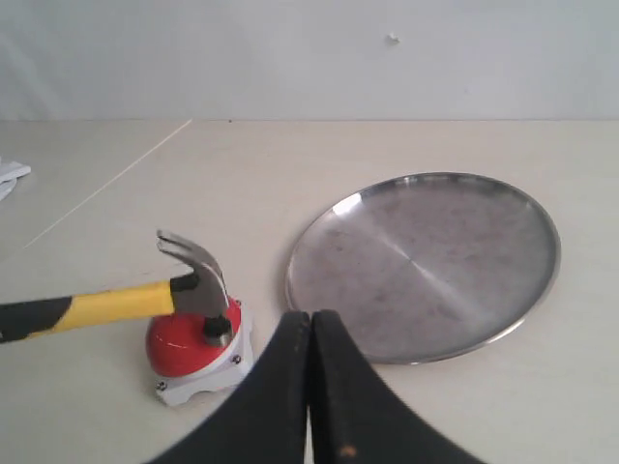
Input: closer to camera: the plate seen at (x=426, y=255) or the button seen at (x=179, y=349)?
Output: The button is the nearer one.
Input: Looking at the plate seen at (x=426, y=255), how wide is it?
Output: Probably around 25.6 centimetres.
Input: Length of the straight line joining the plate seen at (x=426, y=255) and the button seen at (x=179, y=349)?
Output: Roughly 24.2 centimetres in a straight line.
